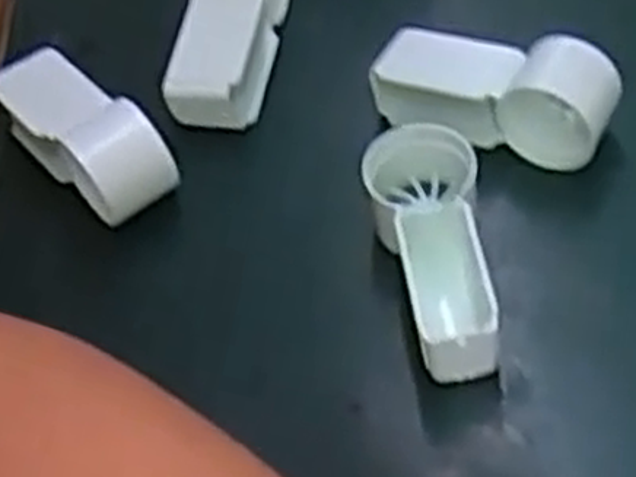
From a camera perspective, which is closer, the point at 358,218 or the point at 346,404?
the point at 346,404

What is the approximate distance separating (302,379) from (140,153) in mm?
103

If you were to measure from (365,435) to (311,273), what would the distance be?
7.3 centimetres

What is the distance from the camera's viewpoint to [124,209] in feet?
1.460

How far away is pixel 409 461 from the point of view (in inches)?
15.00

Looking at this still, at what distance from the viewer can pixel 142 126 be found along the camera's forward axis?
0.435 metres

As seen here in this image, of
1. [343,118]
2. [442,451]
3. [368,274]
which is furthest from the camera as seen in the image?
[343,118]

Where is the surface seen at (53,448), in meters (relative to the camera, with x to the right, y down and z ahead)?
(-0.070, 0.056, 0.309)

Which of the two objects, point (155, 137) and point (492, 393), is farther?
point (155, 137)

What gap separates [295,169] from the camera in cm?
46.6

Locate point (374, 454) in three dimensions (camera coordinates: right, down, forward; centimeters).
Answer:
(1.9, 7.3, 38.5)

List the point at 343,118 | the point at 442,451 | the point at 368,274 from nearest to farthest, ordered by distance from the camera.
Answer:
1. the point at 442,451
2. the point at 368,274
3. the point at 343,118

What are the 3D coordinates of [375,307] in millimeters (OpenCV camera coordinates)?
(21, 25, 420)

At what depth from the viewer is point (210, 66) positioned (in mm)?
467

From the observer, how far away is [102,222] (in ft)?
1.508

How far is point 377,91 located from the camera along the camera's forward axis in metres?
0.456

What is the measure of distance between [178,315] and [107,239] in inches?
1.93

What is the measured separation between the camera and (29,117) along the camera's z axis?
0.457 metres

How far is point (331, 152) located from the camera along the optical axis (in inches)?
18.40

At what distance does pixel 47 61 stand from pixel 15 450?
0.215 m

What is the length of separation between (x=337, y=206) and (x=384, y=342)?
0.219ft

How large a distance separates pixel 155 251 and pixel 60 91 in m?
0.076

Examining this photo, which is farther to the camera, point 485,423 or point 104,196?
point 104,196
